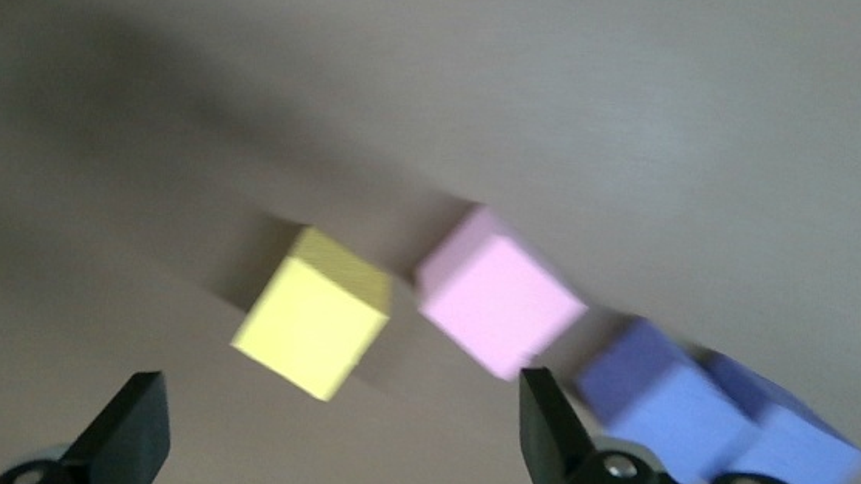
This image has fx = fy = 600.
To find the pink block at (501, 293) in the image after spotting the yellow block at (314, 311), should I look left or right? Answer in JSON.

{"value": "right"}

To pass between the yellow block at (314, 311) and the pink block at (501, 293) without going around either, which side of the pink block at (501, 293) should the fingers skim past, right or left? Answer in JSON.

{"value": "left"}

